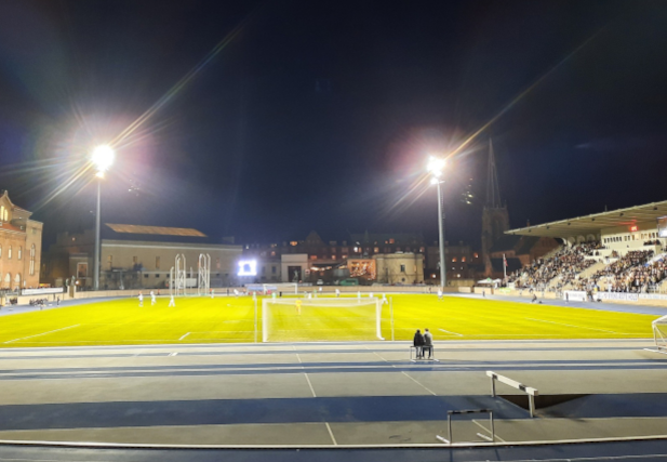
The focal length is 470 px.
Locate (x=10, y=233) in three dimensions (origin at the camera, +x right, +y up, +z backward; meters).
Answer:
(-54.57, -0.45, -75.29)

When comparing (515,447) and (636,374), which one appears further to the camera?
(636,374)

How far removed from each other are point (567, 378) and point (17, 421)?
16.7 m

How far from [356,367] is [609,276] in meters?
53.9

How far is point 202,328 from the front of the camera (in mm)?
31315

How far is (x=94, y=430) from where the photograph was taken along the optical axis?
36.1ft

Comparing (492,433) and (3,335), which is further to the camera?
(3,335)

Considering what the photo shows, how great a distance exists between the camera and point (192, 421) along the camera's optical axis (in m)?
11.8

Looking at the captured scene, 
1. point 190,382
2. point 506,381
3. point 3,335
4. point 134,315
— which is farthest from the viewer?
point 134,315

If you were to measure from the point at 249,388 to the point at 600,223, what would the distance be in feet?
215

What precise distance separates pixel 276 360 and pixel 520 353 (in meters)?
11.0

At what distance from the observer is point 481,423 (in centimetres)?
1208

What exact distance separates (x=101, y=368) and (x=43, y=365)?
2.89 m

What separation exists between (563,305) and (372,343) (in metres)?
34.8

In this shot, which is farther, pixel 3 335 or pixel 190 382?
pixel 3 335

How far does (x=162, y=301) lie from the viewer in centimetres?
6158

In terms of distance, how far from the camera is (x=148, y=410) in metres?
12.6

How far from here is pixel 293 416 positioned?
40.4 ft

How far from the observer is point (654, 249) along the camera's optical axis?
6078 centimetres

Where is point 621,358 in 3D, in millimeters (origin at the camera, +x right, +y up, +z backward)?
(11689, -5195, -20634)

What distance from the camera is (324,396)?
1423 cm

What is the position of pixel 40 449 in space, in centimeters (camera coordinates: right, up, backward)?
(-622, -463, -973)

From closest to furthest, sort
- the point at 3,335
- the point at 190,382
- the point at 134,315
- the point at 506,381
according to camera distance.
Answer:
1. the point at 506,381
2. the point at 190,382
3. the point at 3,335
4. the point at 134,315
